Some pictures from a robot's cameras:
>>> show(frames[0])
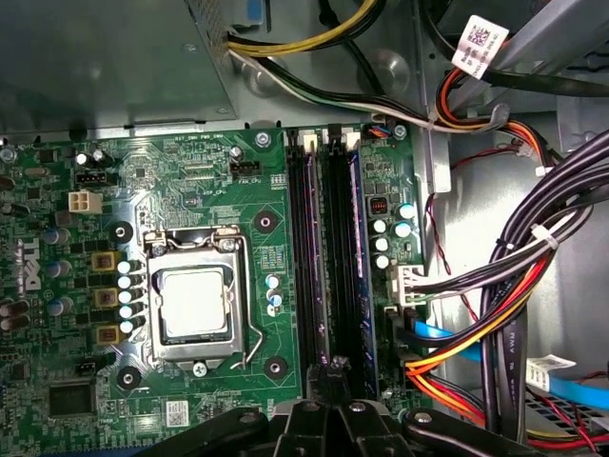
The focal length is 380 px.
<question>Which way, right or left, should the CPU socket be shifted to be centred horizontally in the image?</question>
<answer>right</answer>
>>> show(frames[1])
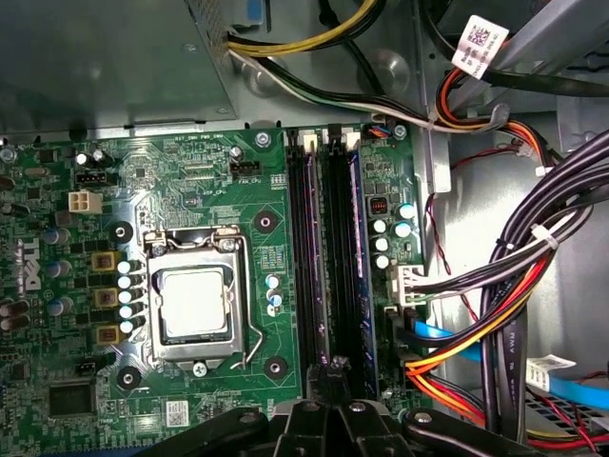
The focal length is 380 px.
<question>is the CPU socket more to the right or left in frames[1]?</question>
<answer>left</answer>
